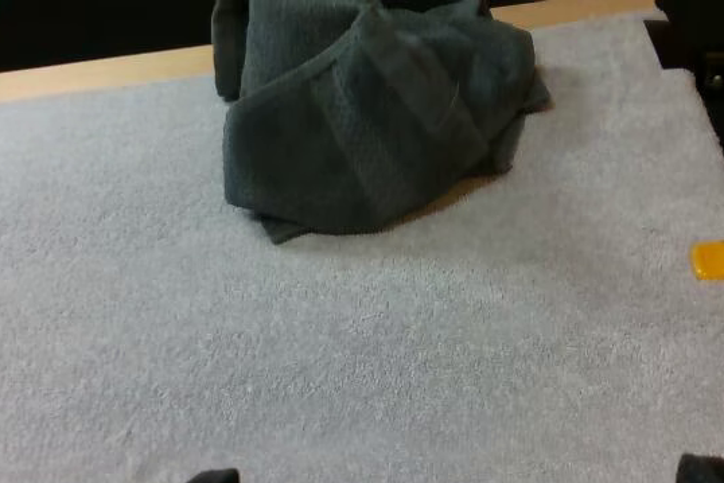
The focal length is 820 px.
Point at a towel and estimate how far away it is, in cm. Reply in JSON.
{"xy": [372, 115], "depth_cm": 49.3}
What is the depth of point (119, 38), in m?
1.19
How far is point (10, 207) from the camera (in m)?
0.61
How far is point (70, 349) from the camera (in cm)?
49.3
